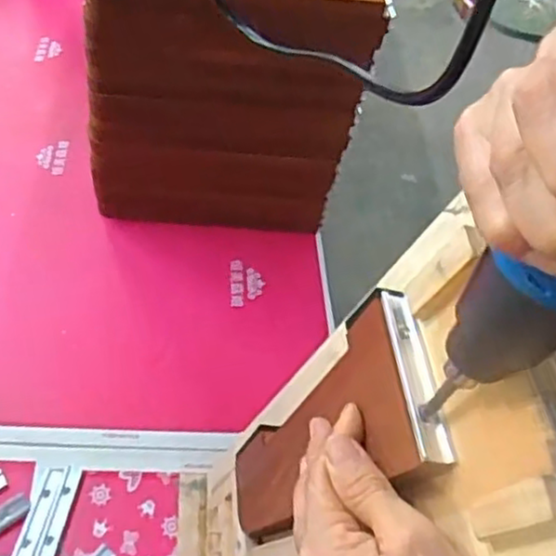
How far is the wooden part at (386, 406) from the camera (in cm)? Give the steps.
Edges: (235, 458), (434, 380)
Actual size ≈ 11.2 cm
Size in pixels = sqrt((434 - 235)^2 + (458 - 380)^2) = 214 px
Focal length ≈ 660 px
Depth = focal length * actual size / size in pixels = 660 * 11.2 / 214 = 34.5 cm
